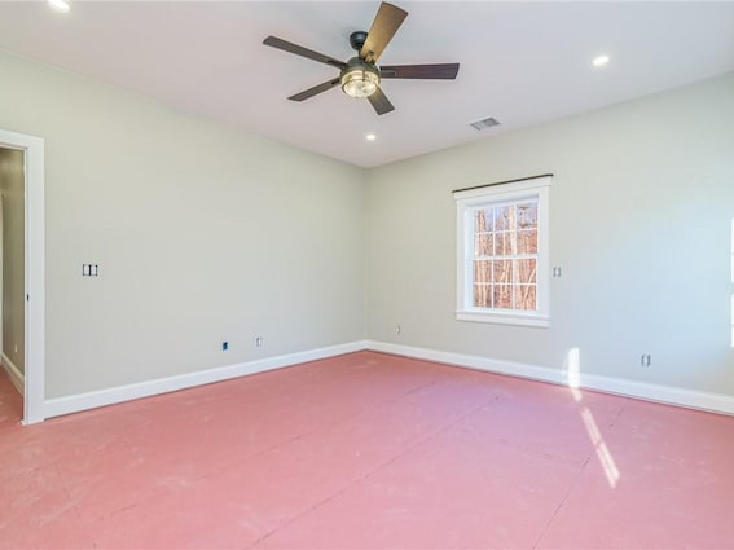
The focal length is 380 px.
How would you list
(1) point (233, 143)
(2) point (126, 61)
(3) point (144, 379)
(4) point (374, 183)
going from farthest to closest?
1. (4) point (374, 183)
2. (1) point (233, 143)
3. (3) point (144, 379)
4. (2) point (126, 61)

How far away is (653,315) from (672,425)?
109cm

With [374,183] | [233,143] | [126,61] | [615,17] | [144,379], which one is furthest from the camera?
[374,183]

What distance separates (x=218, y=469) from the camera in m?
2.38

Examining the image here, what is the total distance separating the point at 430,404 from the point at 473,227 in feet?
8.59

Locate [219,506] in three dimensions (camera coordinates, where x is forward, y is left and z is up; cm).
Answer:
(198, 77, -120)

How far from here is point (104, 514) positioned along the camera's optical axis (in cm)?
191

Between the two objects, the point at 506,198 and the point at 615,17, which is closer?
the point at 615,17

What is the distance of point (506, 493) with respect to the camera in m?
2.14

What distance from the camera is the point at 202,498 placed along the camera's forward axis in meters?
2.05

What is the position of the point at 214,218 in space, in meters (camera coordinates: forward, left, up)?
(4.37, 1.75, 0.65)

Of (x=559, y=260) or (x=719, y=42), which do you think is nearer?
(x=719, y=42)

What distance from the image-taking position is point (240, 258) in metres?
4.63

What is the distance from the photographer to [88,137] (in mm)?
3469

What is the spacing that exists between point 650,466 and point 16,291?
584 cm

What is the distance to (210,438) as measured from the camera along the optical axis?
2.84 meters

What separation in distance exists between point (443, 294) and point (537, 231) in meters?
1.49

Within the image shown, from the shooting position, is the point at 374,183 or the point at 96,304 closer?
the point at 96,304

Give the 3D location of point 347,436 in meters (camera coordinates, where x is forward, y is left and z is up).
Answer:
(2.89, 0.15, -1.22)

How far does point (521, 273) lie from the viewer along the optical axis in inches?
189

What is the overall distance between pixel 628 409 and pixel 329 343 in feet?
12.0

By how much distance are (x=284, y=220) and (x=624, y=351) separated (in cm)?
419

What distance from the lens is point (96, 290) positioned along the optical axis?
3.52 m
